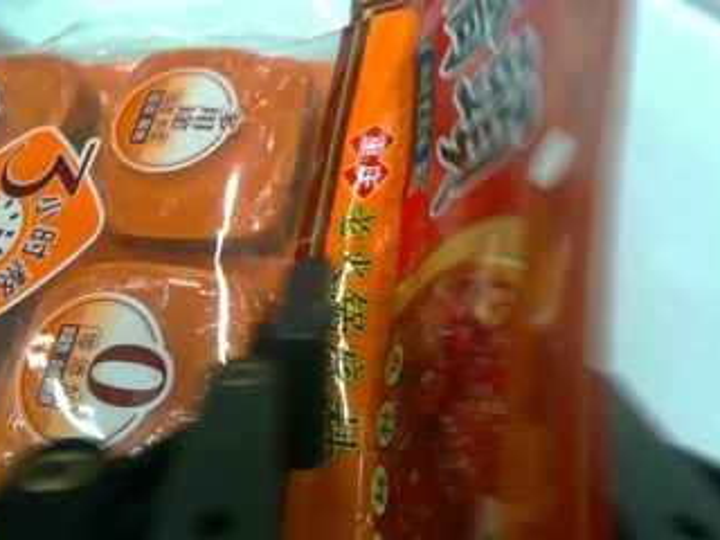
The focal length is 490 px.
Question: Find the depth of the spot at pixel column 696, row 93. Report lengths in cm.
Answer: About 13.2 cm

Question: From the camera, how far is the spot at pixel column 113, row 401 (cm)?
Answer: About 10.1 cm

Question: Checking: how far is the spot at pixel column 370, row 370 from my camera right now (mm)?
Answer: About 83 mm

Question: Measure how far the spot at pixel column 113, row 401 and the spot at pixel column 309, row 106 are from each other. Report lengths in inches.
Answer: About 3.4 in

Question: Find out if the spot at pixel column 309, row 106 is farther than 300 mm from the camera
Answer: Nope

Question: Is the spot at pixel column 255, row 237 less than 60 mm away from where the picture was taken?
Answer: Nope

